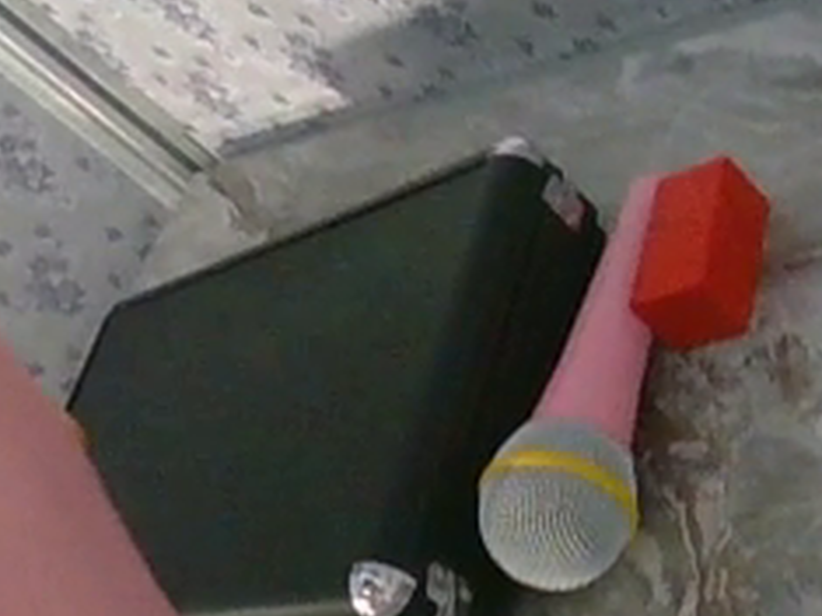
Measured horizontally, which side edge of the photo is a shorter distance from the pink microphone: left or right?
Answer: right
Would shifting the pink microphone to the right, in the camera's view, reduce its clearance from the red block at (x=694, y=285)?
Answer: yes
Which thirds line would the red block at (x=694, y=285) have to cross the centre of the frame to reach: left or right?
Answer: left
